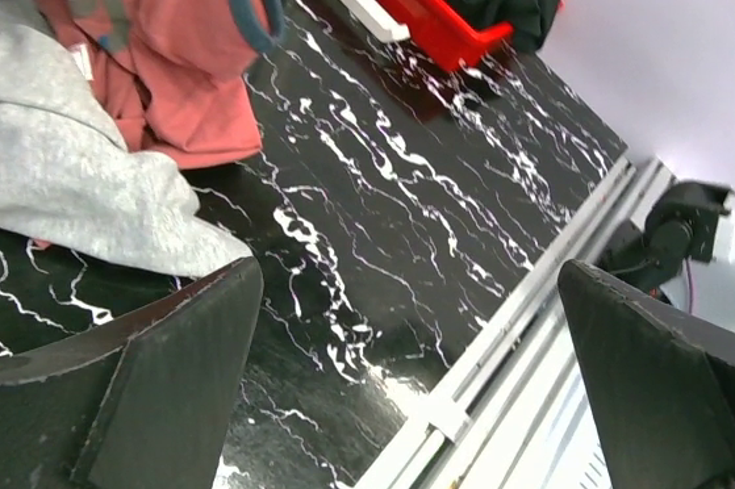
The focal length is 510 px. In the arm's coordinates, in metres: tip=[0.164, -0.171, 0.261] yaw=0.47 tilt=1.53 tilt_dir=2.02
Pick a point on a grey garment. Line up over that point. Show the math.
Grey garment: at (74, 191)
Where the gripper would land: (231, 444)
Offset right in the picture ≈ -0.137 m
Offset up in the picture ≈ 0.124 m
Picture right, in the arm's axes = (cos(yaw), sin(yaw)) = (cos(0.47), sin(0.47)) = (0.892, 0.453)
Picture up, in the arm's axes = (-sin(yaw), cos(yaw)) = (-0.453, 0.892)
Move = offset right × picture right + offset up × picture up = -0.137 × (0.892, 0.453) + 0.124 × (-0.453, 0.892) = (-0.178, 0.049) m
New position = tip + move = (0.164, -0.171) + (-0.178, 0.049) = (-0.014, -0.122) m
Distance to move = √((-0.178)² + 0.049²) = 0.185 m
Lined up already (within 0.02 m)? 0.185 ≥ 0.02, so no
